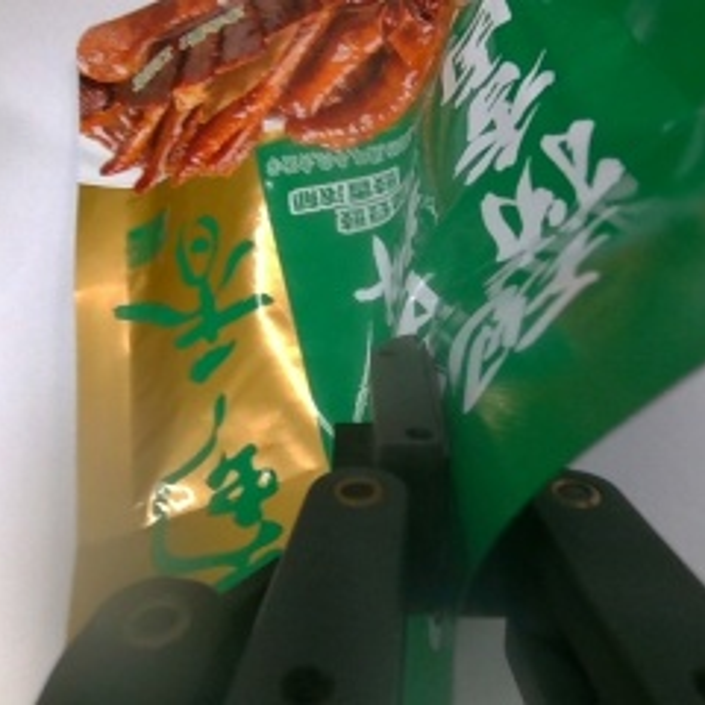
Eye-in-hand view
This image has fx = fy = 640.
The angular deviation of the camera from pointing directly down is 28°.
